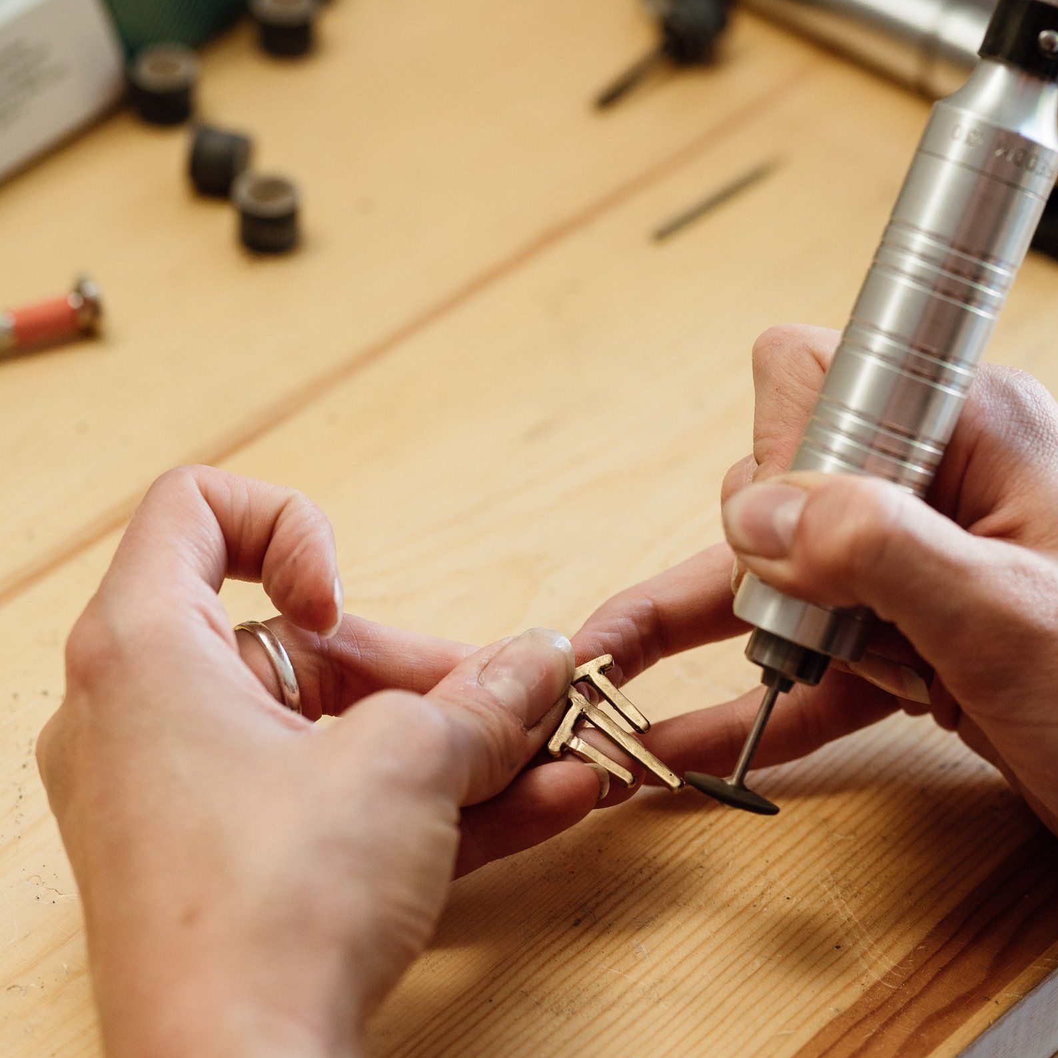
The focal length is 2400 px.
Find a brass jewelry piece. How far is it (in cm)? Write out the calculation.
Pixel: (607, 724)
Endpoints: (572, 681), (671, 791)
Size in pixels = √((671 − 572)² + (791 − 681)²) = 148 px
Actual size ≈ 3.1 cm
Depth = focal length × actual size / size in pixels = 2400 × 3.1 / 148 = 50.3 cm
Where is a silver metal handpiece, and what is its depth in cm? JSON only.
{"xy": [923, 314], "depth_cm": 43.3}
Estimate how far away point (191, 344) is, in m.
0.643
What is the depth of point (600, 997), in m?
0.482
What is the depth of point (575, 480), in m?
0.603
